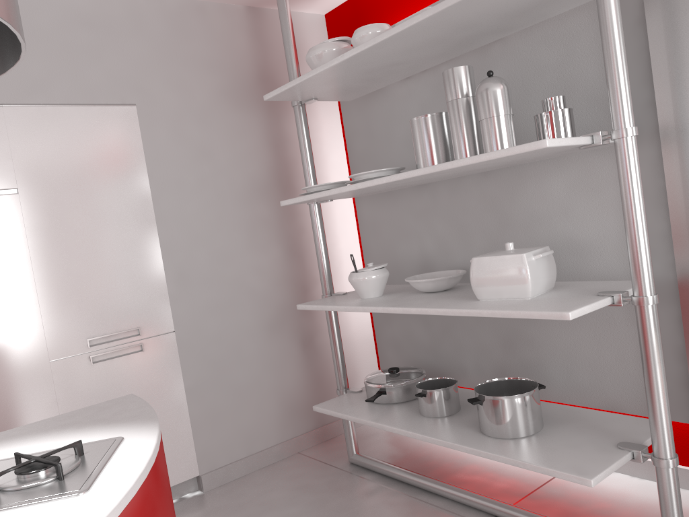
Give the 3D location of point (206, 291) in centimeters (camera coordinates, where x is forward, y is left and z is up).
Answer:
(320, 74, -18)

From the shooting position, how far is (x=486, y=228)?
2.66m

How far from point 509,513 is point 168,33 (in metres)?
2.81

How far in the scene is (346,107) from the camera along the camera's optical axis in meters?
3.29

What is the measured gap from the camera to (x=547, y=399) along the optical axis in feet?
8.37

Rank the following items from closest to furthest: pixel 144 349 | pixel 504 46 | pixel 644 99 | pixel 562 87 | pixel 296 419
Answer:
pixel 644 99, pixel 562 87, pixel 504 46, pixel 144 349, pixel 296 419

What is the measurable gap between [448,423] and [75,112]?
2.22m

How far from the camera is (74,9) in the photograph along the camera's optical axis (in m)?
2.86

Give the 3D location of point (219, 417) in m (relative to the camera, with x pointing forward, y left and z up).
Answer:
(3.22, 0.67, -0.86)

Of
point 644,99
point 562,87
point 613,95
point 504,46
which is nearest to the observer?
point 613,95

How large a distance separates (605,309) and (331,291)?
4.47 ft

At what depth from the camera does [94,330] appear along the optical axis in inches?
112

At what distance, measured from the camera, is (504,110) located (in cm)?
193

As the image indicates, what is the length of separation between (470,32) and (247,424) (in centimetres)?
230

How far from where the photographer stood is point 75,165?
2.83 meters

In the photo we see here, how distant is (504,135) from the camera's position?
1.93m

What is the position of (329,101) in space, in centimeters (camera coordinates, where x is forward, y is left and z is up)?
(376, 10, 99)

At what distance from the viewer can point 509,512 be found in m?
2.37

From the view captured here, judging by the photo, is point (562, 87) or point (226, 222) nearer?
point (562, 87)

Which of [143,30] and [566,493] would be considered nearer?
[566,493]

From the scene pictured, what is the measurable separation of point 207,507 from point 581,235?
7.09ft

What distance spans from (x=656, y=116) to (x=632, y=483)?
60.6 inches

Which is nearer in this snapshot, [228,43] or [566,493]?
[566,493]
